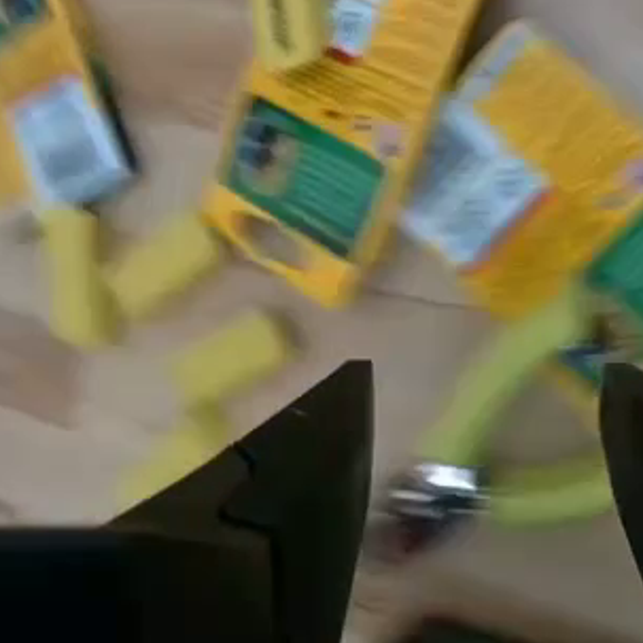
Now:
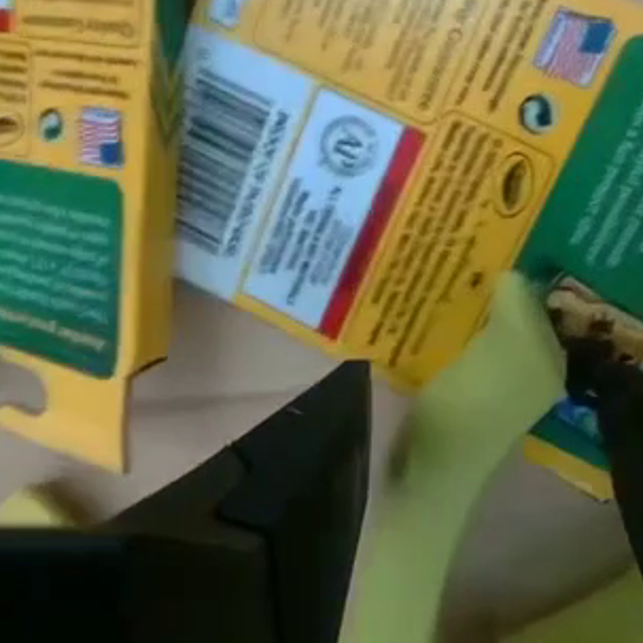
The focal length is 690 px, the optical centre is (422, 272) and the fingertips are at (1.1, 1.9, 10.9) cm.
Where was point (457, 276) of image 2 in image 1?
[545, 267]
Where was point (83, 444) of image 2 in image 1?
[317, 293]
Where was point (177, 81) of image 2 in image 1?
[434, 123]
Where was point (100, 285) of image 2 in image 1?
[358, 212]
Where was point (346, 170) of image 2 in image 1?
[503, 195]
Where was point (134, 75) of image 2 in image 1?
[417, 115]
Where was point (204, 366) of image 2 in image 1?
[386, 273]
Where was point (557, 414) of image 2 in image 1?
[577, 356]
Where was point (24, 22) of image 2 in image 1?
[364, 67]
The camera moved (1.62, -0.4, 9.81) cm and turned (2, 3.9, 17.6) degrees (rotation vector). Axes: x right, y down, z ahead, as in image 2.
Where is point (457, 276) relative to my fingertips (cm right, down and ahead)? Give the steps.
In image 1: (545, 267)
Lens distortion: small
With the camera's turn undone = (545, 267) rotated by (-2, -3.9, -17.6) degrees = (494, 261)
Disparity in x = 494 - 457 = 37 px
Pixels from centre = 494 - 422 = 72 px
Depth = (focal length · move right - pixels from centre · move ahead) / disparity = (690 · 1.62 - 72 · 9.81) / 37 = (1117.8 - 706.32) / 37 = 411.48 / 37 = 11.1 cm
Right of the camera = (x - centre x) · depth / focal length = (457 - 422) · 11.1 / 690 = 0.6 cm
Down from the camera = (y - centre y) · depth / focal length = (276 - 272) · 11.1 / 690 = 0.1 cm
Offset = (right, down, depth) - fingertips = (0.6, 0.1, 11.1) - (1.1, 1.9, 10.9) = (-0.5, -1.8, 0.2) cm
Would the fingertips close on that exact spot? maybe
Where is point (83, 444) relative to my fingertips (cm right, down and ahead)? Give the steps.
In image 1: (317, 293)
Lens distortion: small
With the camera's turn undone = (317, 293) rotated by (-2, -3.9, -17.6) degrees = (284, 356)
Disparity in x = 284 - 83 = 201 px
Pixels from centre = 284 - 422 = -138 px
Depth = (focal length · move right - pixels from centre · move ahead) / disparity = (690 · 1.62 - (-138) · 9.81) / 201 = (1117.8 - (-1353.78)) / 201 = 2471.58 / 201 = 12.3 cm
Right of the camera = (x - centre x) · depth / focal length = (83 - 422) · 12.3 / 690 = -6.0 cm
Down from the camera = (y - centre y) · depth / focal length = (444 - 272) · 12.3 / 690 = 3.1 cm
Offset = (right, down, depth) - fingertips = (-6.0, 3.1, 12.3) - (1.1, 1.9, 10.9) = (-7.1, 1.2, 1.4) cm
Would the fingertips close on that exact spot? no
